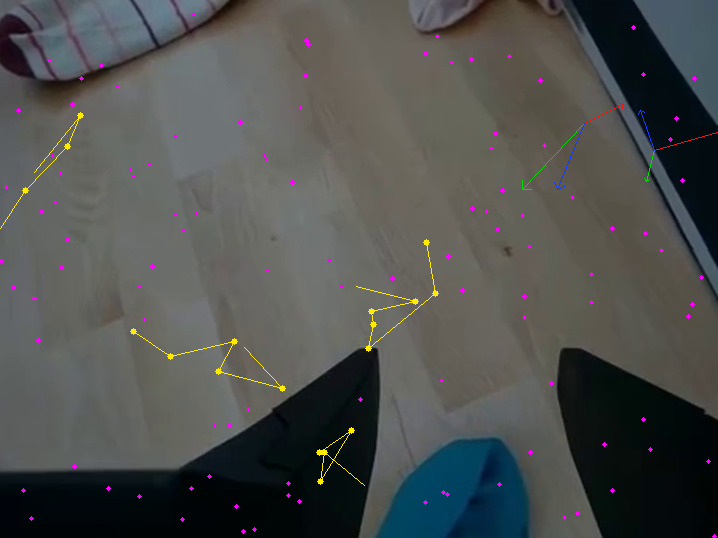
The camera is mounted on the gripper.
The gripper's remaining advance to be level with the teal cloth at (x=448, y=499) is fifty-four millimetres.
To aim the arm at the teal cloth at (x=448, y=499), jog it zero millimetres to the left and eighty-seven millimetres down.
